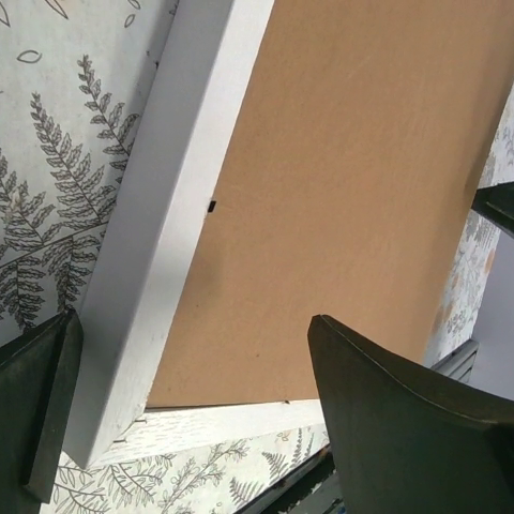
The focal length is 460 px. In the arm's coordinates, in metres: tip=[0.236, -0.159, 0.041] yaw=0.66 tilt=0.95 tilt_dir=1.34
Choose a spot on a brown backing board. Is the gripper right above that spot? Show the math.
Brown backing board: pixel (383, 75)
Going straight down, the gripper lands at: (183, 315)
Gap right in the picture ~ 0.140 m
Gap up in the picture ~ 0.080 m
Picture right, in the arm's axes = (cos(yaw), sin(yaw)) = (cos(0.66), sin(0.66)) = (0.790, 0.613)
Picture up, in the arm's axes = (-sin(yaw), cos(yaw)) = (-0.613, 0.790)
Move = gap right * picture right + gap up * picture up = 0.140 * (0.790, 0.613) + 0.080 * (-0.613, 0.790) = (0.062, 0.149) m
Target = tip + move = (0.236, -0.159) + (0.062, 0.149) = (0.298, -0.010) m
Length of the move = sqrt(0.062**2 + 0.149**2) = 0.161 m
Lined up (within 0.02 m)? 0.161 >= 0.02, so no
